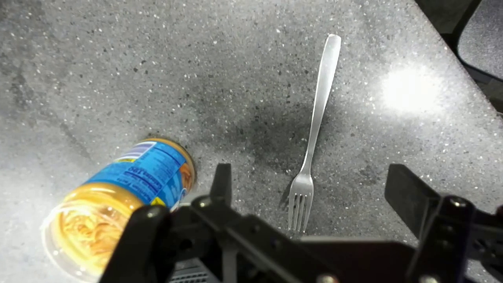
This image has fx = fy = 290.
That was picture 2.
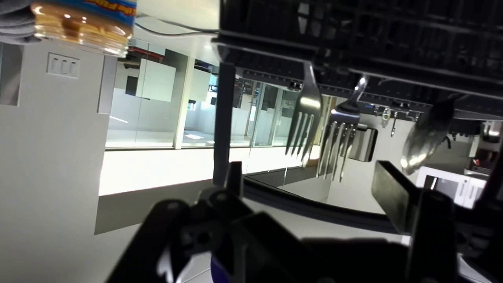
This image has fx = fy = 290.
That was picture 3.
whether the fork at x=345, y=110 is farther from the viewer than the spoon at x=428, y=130 Yes.
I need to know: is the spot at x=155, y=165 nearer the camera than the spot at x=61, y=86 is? No.
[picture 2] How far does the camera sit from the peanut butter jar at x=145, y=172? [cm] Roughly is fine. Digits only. 24
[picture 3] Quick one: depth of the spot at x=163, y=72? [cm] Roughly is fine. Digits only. 490
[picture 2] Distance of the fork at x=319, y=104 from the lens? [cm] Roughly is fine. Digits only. 27
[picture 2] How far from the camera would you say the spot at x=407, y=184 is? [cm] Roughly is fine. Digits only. 14
